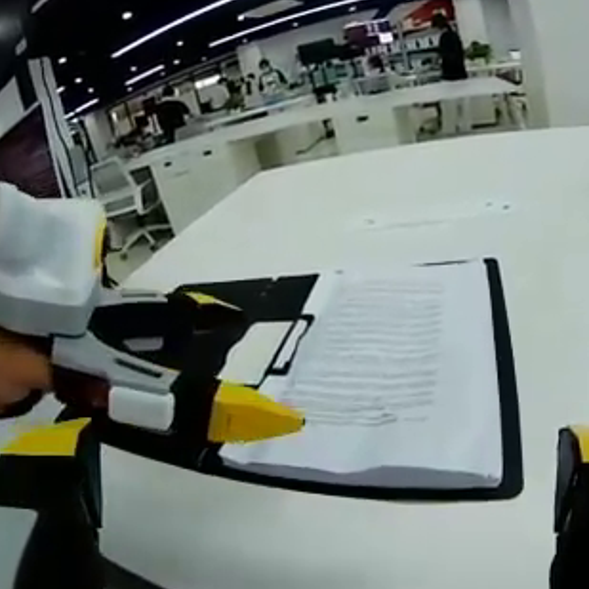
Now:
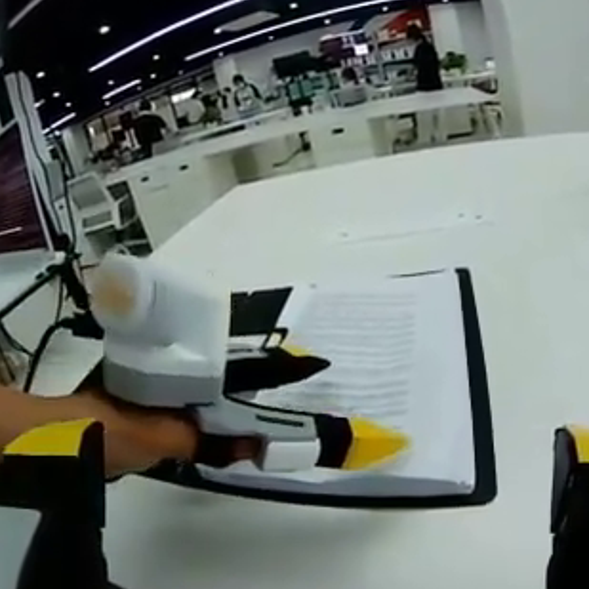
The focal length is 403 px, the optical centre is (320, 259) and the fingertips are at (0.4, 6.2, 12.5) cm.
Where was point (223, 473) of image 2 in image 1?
[245, 461]
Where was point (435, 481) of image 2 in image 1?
[461, 474]
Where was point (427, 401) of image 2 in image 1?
[455, 391]
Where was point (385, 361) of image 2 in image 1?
[412, 350]
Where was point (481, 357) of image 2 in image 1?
[509, 348]
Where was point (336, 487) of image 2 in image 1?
[358, 477]
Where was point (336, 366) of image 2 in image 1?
[363, 355]
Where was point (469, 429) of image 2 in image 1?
[497, 421]
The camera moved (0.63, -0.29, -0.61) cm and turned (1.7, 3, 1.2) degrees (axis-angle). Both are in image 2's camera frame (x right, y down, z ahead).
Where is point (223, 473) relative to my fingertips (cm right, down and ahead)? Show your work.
Same point in image 1: (245, 461)
Lens distortion: too large to triangulate
Estimated depth ≈ 27.7 cm
Right of the camera ≈ -7.5 cm
Down from the camera ≈ 16.8 cm
From the fingertips = (right, down, depth) - fingertips = (-7.5, 16.8, 27.7) - (0.4, 6.2, 12.5) = (-7.9, 10.6, 15.2) cm
If I closed now, would that point be between the fingertips? no
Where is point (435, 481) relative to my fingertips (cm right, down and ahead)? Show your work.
Same point in image 1: (461, 474)
Lens distortion: too large to triangulate
Estimated depth ≈ 23.1 cm
Right of the camera ≈ 7.6 cm
Down from the camera ≈ 14.8 cm
From the fingertips = (right, down, depth) - fingertips = (7.6, 14.8, 23.1) - (0.4, 6.2, 12.5) = (7.2, 8.6, 10.6) cm
If I closed now, would that point be between the fingertips? no
